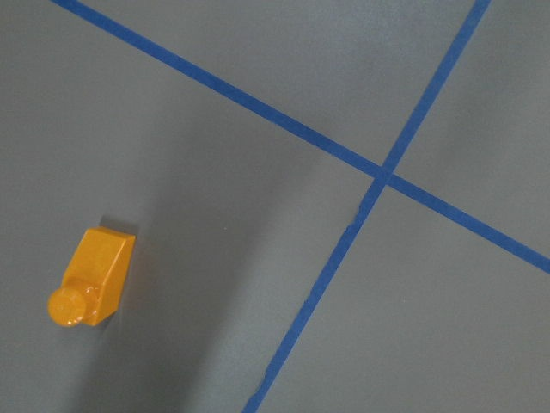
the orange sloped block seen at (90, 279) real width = 4.6 cm.
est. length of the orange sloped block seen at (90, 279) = 7.4 cm.
